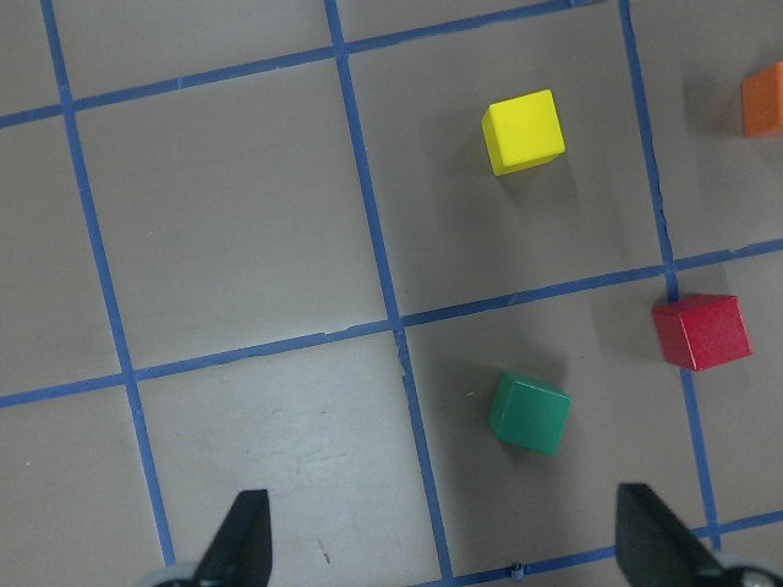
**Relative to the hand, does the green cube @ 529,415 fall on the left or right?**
Confirmed: right.

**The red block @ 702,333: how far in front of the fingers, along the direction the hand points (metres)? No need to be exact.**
Roughly 0.29 metres ahead of the tips.

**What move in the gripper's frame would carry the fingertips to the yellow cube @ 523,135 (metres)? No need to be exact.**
Shift 0.09 metres to the right, 0.15 metres up and 0.30 metres forward.

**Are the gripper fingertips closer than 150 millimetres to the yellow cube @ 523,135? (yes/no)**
no

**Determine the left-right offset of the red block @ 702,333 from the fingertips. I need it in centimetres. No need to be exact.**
About 23 centimetres to the right, I think.

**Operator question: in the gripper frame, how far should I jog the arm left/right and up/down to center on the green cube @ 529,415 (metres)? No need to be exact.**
In gripper coordinates, pointing the fingers straight at the green cube @ 529,415 calls for a shift of 0.09 metres to the right and 0.07 metres down.

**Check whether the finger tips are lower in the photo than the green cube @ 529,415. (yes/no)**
Yes.

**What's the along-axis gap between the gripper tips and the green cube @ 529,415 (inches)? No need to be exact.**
11 inches along the approach axis.

